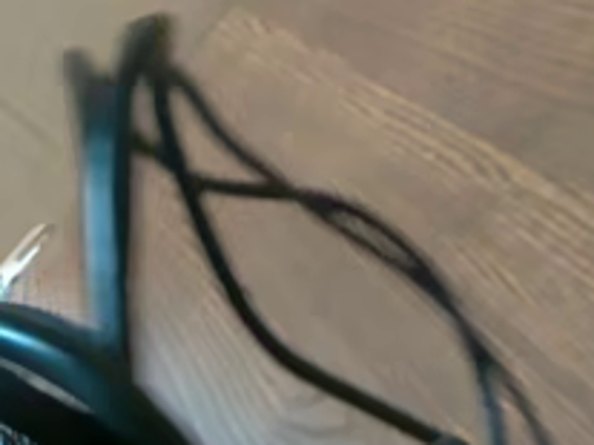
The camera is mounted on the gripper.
**Is the spot at pixel x=535, y=202 at a shallower depth than the spot at pixel x=368, y=182? Write 1 for yes and 0 for no.**
1

**Which sits in front relative to the camera, the spot at pixel x=354, y=265 or the spot at pixel x=492, y=288?**
spot at pixel x=492, y=288

**Now determine: the spot at pixel x=193, y=61 or the spot at pixel x=391, y=331, which is farther from the camera?**
spot at pixel x=193, y=61

**Give me the range from the camera to the spot at pixel x=365, y=297. [cm] Digits only.**
54.3

**Estimate, in the real 3D scene, the distance from the spot at pixel x=193, y=61 to the spot at pixel x=535, y=202. [cm] Digits only.**
53.4

